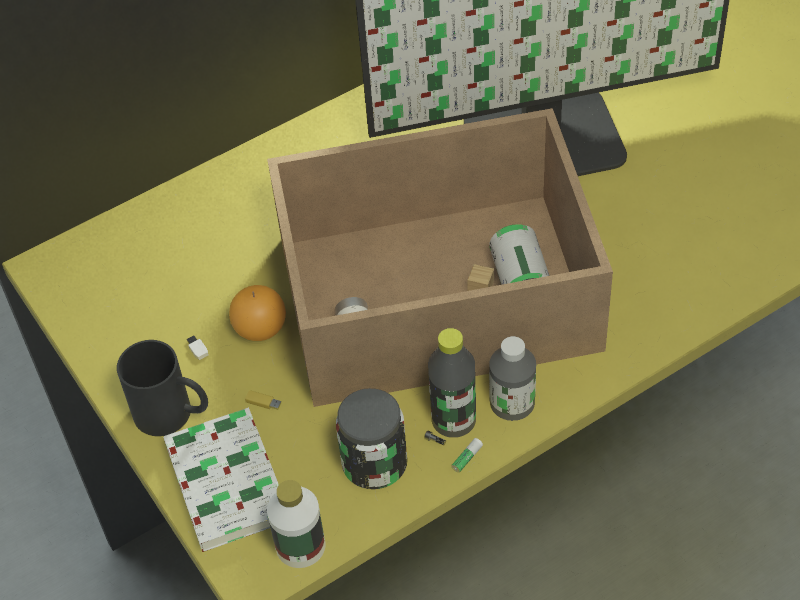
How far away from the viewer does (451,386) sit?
186.7cm

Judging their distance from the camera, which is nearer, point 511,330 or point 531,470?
point 511,330

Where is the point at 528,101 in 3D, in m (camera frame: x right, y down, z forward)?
(0.188, -0.290, 2.200)

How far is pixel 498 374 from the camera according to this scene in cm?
190.6

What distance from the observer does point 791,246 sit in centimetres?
212.7

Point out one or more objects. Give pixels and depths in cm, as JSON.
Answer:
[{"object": "mug", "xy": [162, 399], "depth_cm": 192.4}]

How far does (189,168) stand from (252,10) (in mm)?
276

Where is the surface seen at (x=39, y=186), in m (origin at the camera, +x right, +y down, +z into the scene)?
(-0.510, -0.160, 2.127)

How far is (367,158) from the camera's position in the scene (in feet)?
6.79

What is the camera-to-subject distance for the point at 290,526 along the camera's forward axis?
1.78 m

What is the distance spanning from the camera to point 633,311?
2.07m

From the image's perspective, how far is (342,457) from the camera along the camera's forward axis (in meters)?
1.89

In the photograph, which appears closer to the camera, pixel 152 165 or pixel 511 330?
pixel 511 330

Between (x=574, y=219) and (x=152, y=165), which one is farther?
(x=152, y=165)

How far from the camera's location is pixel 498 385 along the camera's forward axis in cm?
191.9

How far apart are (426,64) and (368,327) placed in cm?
42.6

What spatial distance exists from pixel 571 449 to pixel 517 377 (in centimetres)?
106.7

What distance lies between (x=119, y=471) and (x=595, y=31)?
46.50 inches
